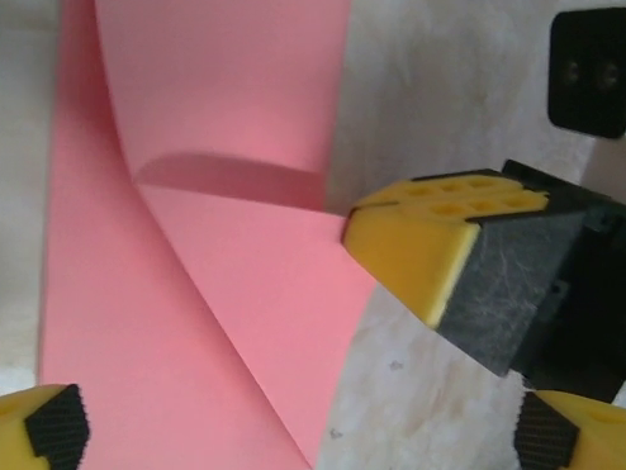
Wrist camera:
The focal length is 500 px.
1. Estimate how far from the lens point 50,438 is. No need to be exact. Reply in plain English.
From the lens, point 50,438 is about 0.08 meters away.
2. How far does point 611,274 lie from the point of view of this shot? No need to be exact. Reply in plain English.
The picture puts point 611,274 at a depth of 0.16 meters.
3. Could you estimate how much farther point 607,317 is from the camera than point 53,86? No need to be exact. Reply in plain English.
Behind point 53,86, at a greater camera distance, sits point 607,317, by 0.05 meters.
